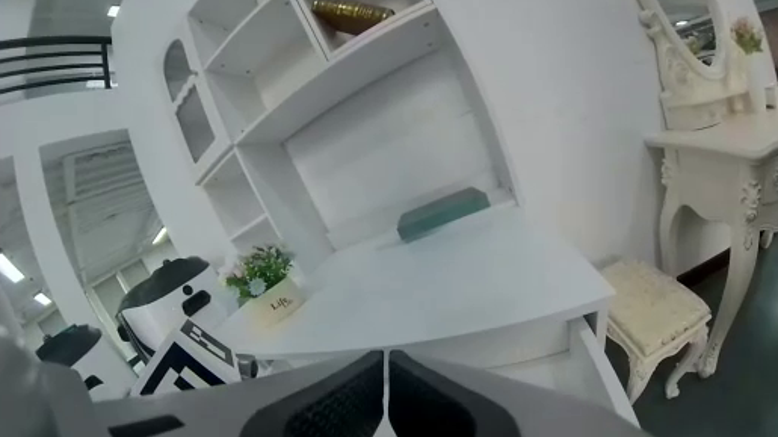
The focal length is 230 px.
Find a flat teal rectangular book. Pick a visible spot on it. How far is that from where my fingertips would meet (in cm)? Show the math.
Where the fingertips would meet: pixel (375, 351), depth: about 10.7 cm
Flat teal rectangular book: pixel (443, 215), depth: about 58.4 cm
Forward = object depth - fingertip depth = 58.4 - 10.7 = 47.7 cm
Right of the fingertips: about 14.6 cm
Down from the fingertips: about -12.8 cm
Distance = sqrt(forward^2 + right^2 + down^2) = sqrt(47.7^2 + 14.6^2 + (-12.8)^2) = 51.5 cm
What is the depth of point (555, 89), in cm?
54.5
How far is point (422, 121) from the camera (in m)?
0.694
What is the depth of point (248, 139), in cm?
64.4
